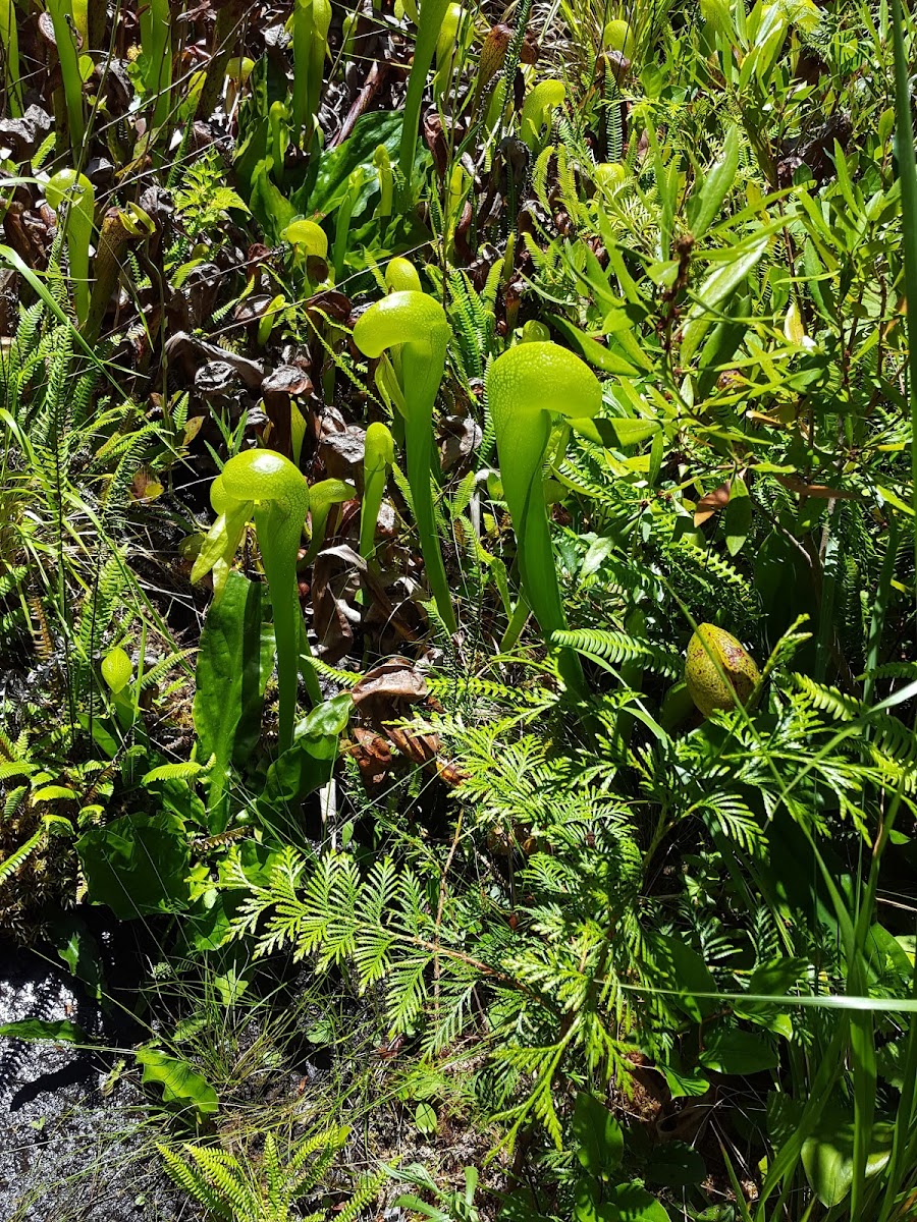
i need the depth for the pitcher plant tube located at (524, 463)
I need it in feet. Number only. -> 4.1
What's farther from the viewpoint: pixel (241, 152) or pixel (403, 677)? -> pixel (241, 152)
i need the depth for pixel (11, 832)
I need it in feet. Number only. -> 4.7
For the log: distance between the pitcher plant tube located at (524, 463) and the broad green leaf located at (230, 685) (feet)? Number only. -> 1.4
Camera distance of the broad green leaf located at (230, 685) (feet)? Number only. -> 4.8
